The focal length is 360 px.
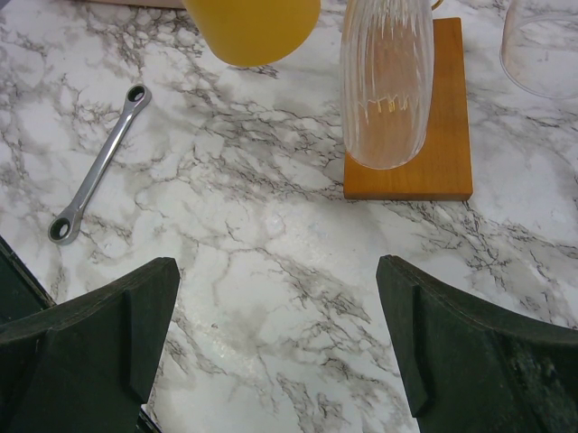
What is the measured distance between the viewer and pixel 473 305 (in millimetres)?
89

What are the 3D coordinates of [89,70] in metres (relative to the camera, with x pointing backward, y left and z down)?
(-0.522, 0.300, -0.220)

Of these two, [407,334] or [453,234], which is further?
[453,234]

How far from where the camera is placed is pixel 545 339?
61 mm

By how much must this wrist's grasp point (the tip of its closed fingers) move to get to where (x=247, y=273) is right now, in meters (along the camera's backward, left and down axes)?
(-0.221, 0.039, 0.038)

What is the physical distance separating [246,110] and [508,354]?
0.42m

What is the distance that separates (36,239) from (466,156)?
509 millimetres

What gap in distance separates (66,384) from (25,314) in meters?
0.43

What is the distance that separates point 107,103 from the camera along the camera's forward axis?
492 millimetres

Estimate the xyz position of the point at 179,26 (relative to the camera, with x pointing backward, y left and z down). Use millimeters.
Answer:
(-510, 163, -279)

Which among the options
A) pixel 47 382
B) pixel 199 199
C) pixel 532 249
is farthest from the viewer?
pixel 199 199

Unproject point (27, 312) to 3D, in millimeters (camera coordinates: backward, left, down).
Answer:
(-412, 310, 111)

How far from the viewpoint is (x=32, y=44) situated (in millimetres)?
573

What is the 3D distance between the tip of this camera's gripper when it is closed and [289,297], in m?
0.21

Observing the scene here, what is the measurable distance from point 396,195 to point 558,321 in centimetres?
17.3

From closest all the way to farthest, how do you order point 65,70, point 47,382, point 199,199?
point 47,382 → point 199,199 → point 65,70

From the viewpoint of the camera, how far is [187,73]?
1.566ft

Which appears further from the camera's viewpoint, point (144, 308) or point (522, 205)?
point (522, 205)

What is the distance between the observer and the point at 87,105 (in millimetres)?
499

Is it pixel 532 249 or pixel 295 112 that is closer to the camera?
pixel 532 249

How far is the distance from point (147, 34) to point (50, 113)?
0.601 feet

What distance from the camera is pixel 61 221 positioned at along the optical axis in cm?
43.2

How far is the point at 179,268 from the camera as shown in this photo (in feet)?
1.27

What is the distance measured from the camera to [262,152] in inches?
16.23

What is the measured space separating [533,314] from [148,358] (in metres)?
0.32

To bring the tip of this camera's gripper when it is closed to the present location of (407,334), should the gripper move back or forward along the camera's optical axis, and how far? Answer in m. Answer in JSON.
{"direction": "back", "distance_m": 0.035}

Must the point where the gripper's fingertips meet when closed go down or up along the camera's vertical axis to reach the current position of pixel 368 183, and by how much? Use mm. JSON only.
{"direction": "up", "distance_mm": 54}
